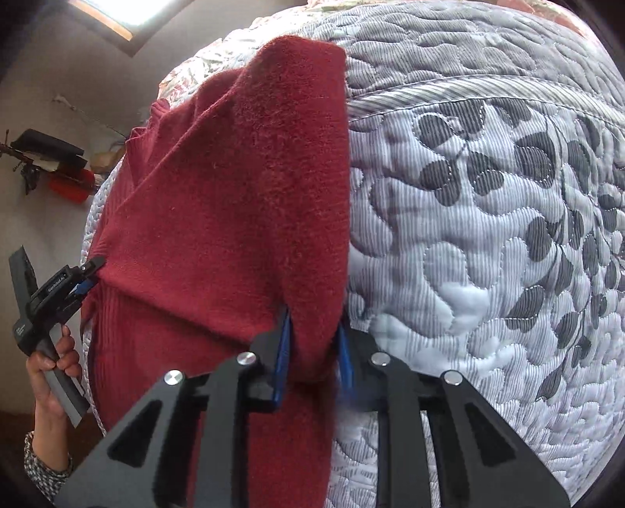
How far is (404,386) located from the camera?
6.3cm

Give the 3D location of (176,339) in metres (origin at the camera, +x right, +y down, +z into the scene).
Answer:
(-0.113, 0.071, 0.168)

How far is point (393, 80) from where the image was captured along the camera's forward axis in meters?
0.099

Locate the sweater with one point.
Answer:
[253,195]

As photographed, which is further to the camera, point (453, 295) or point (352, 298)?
point (352, 298)

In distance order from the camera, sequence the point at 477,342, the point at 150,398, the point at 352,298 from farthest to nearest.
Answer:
the point at 352,298 > the point at 477,342 > the point at 150,398

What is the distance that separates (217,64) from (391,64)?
3.140 ft

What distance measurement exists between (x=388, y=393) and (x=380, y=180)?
9.1cm

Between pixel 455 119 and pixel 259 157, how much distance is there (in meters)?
0.092

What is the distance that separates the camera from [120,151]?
5.288 ft

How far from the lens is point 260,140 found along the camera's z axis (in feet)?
0.309

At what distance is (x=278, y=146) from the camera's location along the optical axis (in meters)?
0.090

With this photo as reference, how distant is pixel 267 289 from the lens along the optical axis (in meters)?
0.127

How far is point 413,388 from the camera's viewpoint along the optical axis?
6.2 centimetres

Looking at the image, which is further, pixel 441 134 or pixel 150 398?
pixel 441 134

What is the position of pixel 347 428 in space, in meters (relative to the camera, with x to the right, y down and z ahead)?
(0.020, 0.102, 0.112)

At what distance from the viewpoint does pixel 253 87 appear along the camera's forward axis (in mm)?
88

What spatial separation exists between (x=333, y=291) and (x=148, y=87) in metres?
2.215

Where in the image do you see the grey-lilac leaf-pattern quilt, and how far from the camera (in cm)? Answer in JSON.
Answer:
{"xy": [468, 235], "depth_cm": 8.3}
